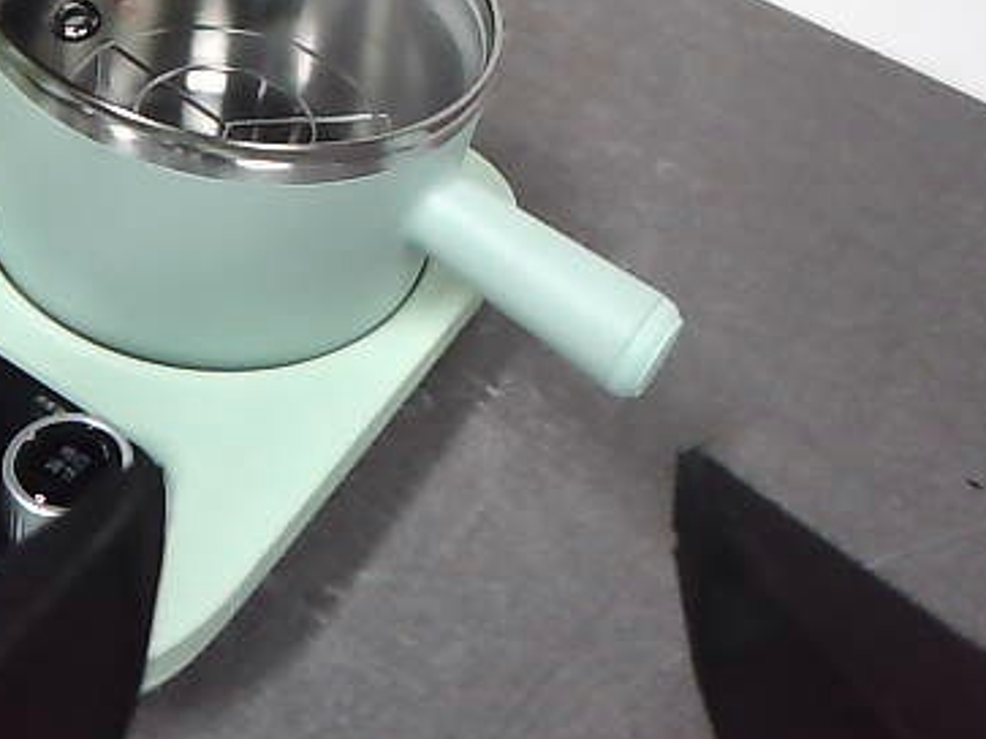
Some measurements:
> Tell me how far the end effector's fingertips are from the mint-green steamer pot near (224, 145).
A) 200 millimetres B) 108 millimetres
A) 200 millimetres
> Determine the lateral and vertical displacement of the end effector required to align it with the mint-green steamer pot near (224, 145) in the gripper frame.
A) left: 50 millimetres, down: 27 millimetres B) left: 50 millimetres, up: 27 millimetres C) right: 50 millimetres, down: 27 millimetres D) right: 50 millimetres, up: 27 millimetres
A) left: 50 millimetres, down: 27 millimetres
